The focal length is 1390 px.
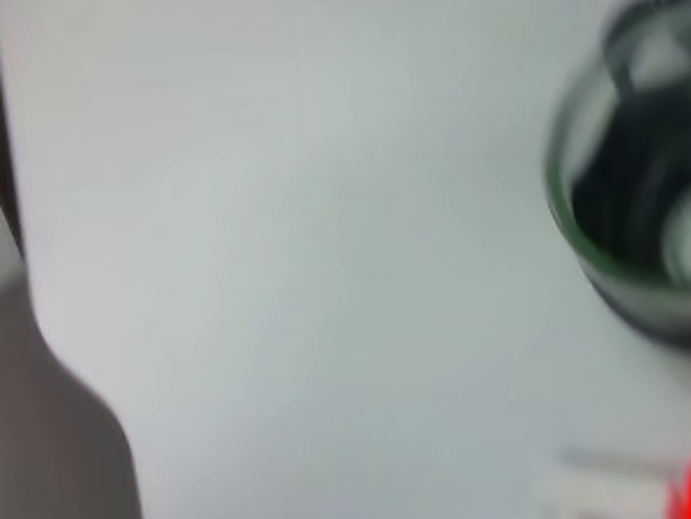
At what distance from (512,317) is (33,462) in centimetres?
54.4

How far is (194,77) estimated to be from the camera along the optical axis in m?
0.45

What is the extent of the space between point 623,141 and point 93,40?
208 millimetres

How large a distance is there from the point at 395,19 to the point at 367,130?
0.04m

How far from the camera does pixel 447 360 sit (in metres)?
0.36

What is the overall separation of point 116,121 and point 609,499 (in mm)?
217

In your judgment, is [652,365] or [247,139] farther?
[247,139]

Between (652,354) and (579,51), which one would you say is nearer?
(652,354)

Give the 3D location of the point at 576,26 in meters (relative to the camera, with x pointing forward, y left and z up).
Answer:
(0.392, -0.065, 0.066)

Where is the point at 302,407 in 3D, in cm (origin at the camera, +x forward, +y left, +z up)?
(37.3, 1.1, -3.9)

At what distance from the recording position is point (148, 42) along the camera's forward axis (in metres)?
0.46

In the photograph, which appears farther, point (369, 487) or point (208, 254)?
point (208, 254)

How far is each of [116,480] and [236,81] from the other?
506mm

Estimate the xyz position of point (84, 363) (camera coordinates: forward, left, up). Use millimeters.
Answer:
(413, 76, -30)

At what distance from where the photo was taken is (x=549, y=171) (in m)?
0.32

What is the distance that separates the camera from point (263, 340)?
0.39m

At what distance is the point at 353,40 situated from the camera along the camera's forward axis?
16.74 inches

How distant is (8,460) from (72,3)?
41.4 cm

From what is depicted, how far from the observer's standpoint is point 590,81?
0.33 m

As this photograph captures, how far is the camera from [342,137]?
0.41 metres

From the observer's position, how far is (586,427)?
1.099 ft
